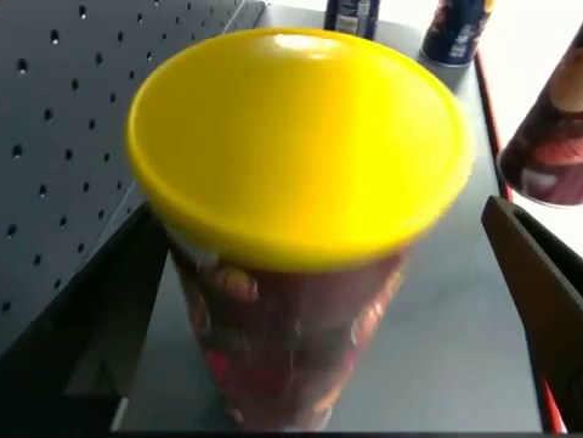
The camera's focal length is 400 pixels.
<question>I'd like the distance from the camera to the point at x=202, y=32. A rough figure will do. Reply in plain English.</question>
<answer>The z-distance from the camera to the point at x=202, y=32 is 352 mm.</answer>
<question>What depth does the camera see the point at x=168, y=360 at? A rough figure will do. Reply in plain English.</question>
<answer>In camera coordinates, the point at x=168, y=360 has a depth of 249 mm.</answer>
<question>Estimate how far the point at x=176, y=321 lies from the point at x=188, y=414 in the physical scene. A rough figure will do. Reply in plain English.</question>
<answer>The point at x=188, y=414 and the point at x=176, y=321 sit about 60 mm from each other.</answer>
<question>What's the range from the camera to the point at x=313, y=241? A rough figure will do. Reply in plain English.</question>
<answer>The range from the camera to the point at x=313, y=241 is 64 mm.</answer>
